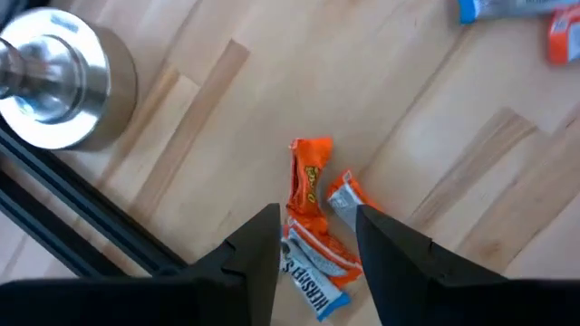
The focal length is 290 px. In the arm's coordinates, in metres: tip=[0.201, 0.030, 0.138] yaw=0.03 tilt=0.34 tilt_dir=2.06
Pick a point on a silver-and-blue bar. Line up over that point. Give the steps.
Silver-and-blue bar: pixel (312, 271)
Going straight down, the gripper lands at: (331, 180)
Gap right in the image ~ -0.016 m
Gap up in the image ~ -0.078 m
Image right, in the arm's axes = (cos(yaw), sin(yaw)) = (cos(0.03), sin(0.03)) = (1.000, 0.030)
Image up, in the arm's axes = (-sin(yaw), cos(yaw)) = (-0.030, 1.000)
Move = gap right * image right + gap up * image up = -0.016 * (1.000, 0.030) + (-0.078) * (-0.030, 1.000) = (-0.014, -0.078) m
Goal = tip + move = (0.201, 0.030) + (-0.014, -0.078) = (0.187, -0.048) m
Distance to move = sqrt((-0.014)**2 + (-0.078)**2) = 0.079 m
Lined up before the move (within 0.02 m)? 0.079 >= 0.02, so no
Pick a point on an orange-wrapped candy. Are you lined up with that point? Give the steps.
Orange-wrapped candy: pixel (309, 172)
Going straight down, the gripper lands at: (331, 180)
Gap right in the image ~ -0.018 m
Gap up in the image ~ 0.008 m
Image right, in the arm's axes = (cos(yaw), sin(yaw)) = (cos(0.03), sin(0.03)) = (1.000, 0.030)
Image up, in the arm's axes = (-sin(yaw), cos(yaw)) = (-0.030, 1.000)
Move = gap right * image right + gap up * image up = -0.018 * (1.000, 0.030) + 0.008 * (-0.030, 1.000) = (-0.018, 0.007) m
Goal = tip + move = (0.201, 0.030) + (-0.018, 0.007) = (0.183, 0.037) m
Distance to move = sqrt((-0.018)**2 + 0.007**2) = 0.019 m
Lined up (within 0.02 m)? 0.019 < 0.02, so yes
